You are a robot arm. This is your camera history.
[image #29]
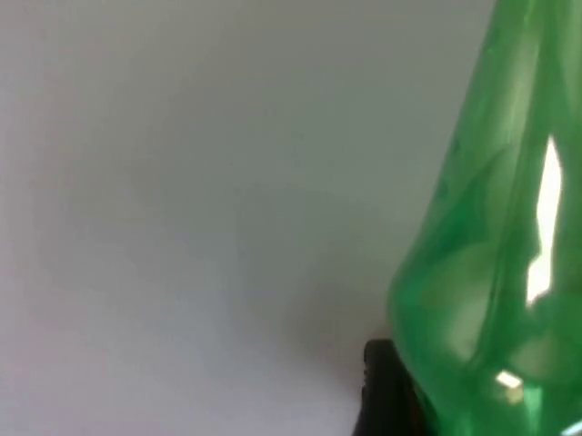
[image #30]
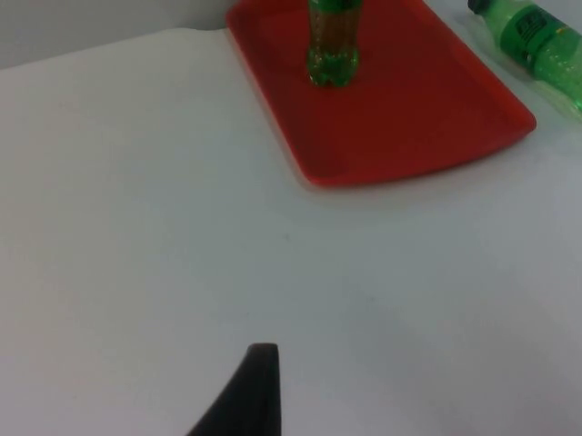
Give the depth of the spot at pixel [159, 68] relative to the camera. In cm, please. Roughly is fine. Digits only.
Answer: 67
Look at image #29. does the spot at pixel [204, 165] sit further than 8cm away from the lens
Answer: yes
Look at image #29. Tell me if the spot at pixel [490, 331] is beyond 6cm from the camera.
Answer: yes
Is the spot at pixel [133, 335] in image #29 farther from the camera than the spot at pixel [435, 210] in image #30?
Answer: no
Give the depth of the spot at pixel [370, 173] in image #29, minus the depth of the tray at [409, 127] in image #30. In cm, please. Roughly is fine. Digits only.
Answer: -49
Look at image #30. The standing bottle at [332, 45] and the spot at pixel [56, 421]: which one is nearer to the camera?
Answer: spot at pixel [56, 421]
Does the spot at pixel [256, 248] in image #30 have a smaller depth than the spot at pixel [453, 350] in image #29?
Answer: no
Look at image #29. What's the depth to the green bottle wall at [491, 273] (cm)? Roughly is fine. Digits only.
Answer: 12
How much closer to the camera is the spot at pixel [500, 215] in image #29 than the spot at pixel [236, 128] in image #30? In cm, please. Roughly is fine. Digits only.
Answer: 48
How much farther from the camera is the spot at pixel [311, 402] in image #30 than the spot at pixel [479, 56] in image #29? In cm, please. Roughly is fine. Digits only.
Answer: 30
